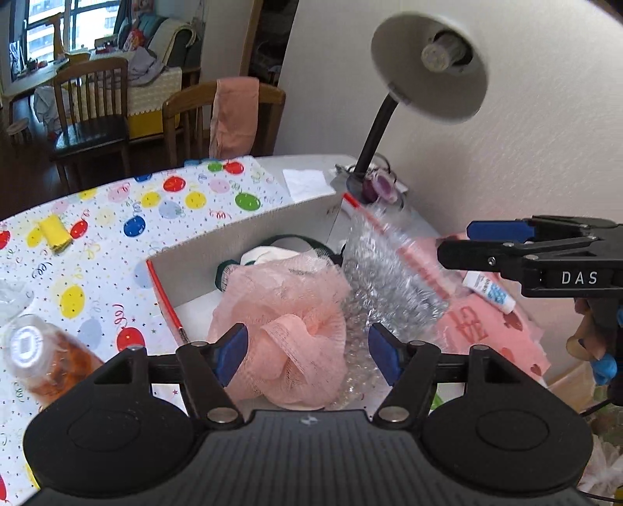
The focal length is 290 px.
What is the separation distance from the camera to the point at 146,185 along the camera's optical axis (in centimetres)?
46.1

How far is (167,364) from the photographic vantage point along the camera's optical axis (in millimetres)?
79

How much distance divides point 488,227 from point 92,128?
1668 mm

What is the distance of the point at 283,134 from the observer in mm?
1020

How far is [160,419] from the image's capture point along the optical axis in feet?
0.167

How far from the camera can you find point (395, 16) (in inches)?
8.18

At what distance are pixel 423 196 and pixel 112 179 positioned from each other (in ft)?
5.356

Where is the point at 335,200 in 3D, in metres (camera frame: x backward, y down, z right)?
(-0.397, -0.080, 0.038)

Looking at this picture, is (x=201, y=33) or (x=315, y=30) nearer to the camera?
(x=315, y=30)

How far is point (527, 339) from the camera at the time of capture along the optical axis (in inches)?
16.80

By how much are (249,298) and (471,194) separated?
532 mm

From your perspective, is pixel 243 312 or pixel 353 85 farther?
pixel 353 85

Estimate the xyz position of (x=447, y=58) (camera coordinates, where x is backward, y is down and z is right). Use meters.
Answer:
(-0.236, -0.219, 0.153)

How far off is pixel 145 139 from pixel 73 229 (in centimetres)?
149.8

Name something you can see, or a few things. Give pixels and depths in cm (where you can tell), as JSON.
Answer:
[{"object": "pink mesh bath pouf", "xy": [288, 327]}, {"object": "jar", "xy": [43, 358]}, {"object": "open cardboard box", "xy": [249, 238], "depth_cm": 34.1}]

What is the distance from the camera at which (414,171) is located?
63.6cm

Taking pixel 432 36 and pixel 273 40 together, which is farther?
pixel 273 40

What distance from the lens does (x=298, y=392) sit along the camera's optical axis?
215 mm
